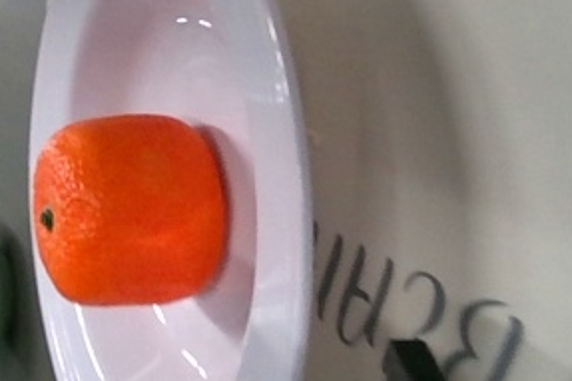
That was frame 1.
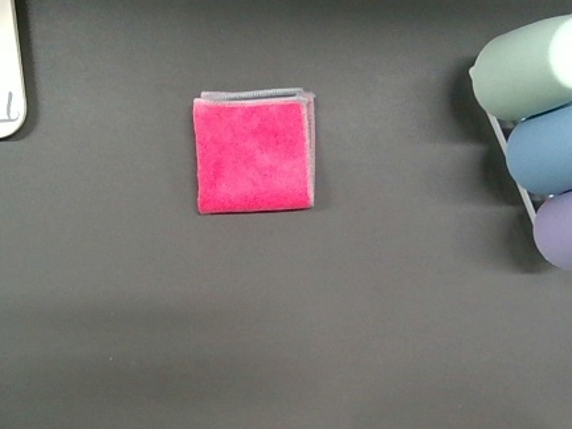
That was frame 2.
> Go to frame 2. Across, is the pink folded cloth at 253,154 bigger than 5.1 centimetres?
Yes
